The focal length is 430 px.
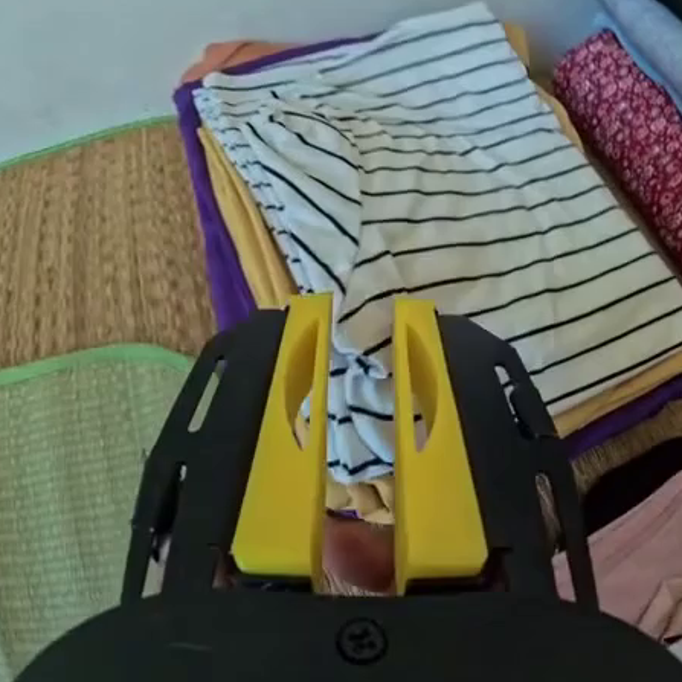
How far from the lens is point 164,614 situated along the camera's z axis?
0.162 ft

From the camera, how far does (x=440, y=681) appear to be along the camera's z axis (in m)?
0.042

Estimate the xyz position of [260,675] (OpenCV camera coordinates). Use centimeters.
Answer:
(-1.0, 4.1, 4.4)

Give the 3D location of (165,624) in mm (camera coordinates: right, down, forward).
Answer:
(-24, 38, 48)

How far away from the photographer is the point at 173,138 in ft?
1.130

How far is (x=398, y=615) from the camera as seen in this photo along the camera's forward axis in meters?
0.049

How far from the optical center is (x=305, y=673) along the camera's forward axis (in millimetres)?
44

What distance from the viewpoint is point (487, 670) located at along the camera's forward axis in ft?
0.140

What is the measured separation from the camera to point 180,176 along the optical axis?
12.75 inches

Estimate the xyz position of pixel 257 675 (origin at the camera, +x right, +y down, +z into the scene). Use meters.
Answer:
(-0.011, 0.041, 0.044)

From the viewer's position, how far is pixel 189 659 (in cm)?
4.4

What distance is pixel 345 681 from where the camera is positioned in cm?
4.3
